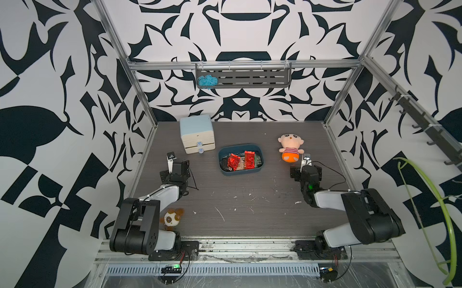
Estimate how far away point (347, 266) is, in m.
0.715
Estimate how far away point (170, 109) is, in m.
1.173
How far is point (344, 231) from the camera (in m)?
0.553
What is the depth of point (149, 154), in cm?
107.4
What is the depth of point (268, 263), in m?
0.727
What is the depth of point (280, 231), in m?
0.806
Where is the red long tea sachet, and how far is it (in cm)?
(249, 156), 99.3 cm
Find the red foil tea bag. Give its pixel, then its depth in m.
(233, 160), 0.946 m
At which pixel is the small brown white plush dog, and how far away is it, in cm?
(171, 219), 80.2 cm
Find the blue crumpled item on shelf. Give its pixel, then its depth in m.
(208, 81), 0.920 m
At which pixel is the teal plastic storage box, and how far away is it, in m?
(224, 151), 1.012 m
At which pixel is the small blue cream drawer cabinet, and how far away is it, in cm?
(196, 133), 96.7 cm
